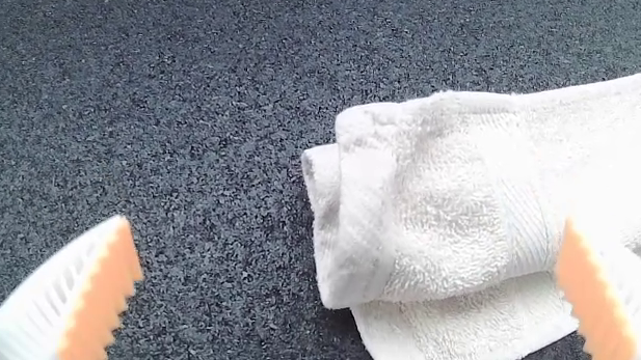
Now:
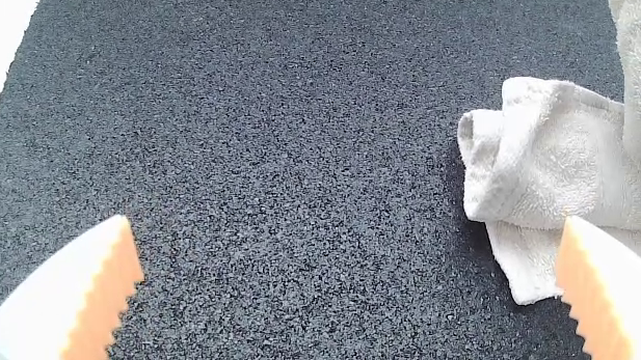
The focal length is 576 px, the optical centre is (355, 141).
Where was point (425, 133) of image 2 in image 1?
[259, 177]
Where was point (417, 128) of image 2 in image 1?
[247, 172]
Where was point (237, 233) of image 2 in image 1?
hidden
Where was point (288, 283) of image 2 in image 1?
out of view
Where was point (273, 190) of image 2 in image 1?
hidden
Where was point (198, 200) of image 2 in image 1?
hidden
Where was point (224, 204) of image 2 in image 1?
hidden
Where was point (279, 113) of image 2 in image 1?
[78, 184]
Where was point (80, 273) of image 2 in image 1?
on the gripper
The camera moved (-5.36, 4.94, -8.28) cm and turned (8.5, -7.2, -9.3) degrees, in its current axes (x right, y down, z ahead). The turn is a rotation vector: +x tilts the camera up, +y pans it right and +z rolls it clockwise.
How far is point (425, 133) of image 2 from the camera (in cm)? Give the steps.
Match in image 1: (259, 177)
Lens distortion: small
Corrected for the turn = (259, 177) rotated by (-8.5, 7.2, 9.3) degrees = (319, 253)
Disparity in y = 253 - 133 = 120 px
Pixels from centre = 253 - 141 = 112 px
Depth = (focal length * move down - pixels from centre * move ahead) / disparity = (576 * 4.94 - 112 * (-8.28)) / 120 = (2845.44 - (-927.36)) / 120 = 3772.8 / 120 = 31.4 cm
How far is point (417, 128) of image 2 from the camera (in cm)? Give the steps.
Match in image 1: (247, 172)
Lens distortion: small
Corrected for the turn = (247, 172) rotated by (-8.5, 7.2, 9.3) degrees = (309, 245)
Disparity in y = 245 - 128 = 117 px
Pixels from centre = 245 - 141 = 104 px
Depth = (focal length * move down - pixels from centre * move ahead) / disparity = (576 * 4.94 - 104 * (-8.28)) / 117 = (2845.44 - (-861.12)) / 117 = 3706.56 / 117 = 31.7 cm
